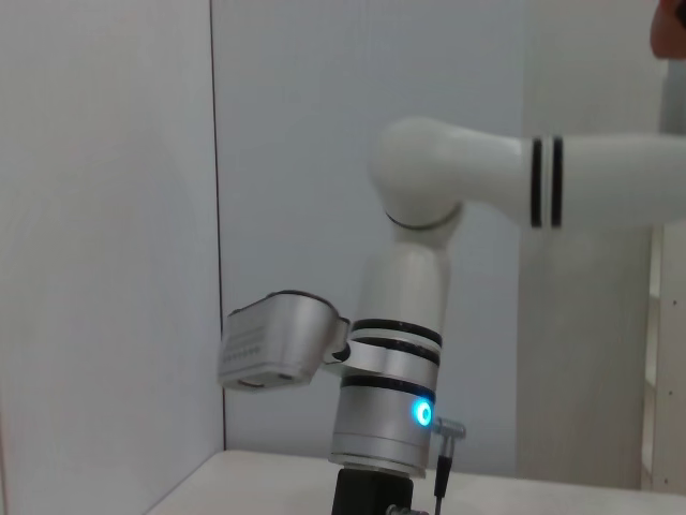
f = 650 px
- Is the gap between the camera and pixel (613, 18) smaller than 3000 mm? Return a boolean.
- True
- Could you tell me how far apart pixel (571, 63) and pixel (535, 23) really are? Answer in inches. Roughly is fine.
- 5 in.
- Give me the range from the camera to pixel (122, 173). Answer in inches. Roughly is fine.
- 25 in.
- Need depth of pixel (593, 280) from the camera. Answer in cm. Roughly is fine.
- 179 cm.
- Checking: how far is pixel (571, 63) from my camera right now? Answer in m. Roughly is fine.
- 1.65 m.
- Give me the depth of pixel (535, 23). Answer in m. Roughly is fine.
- 1.66 m.
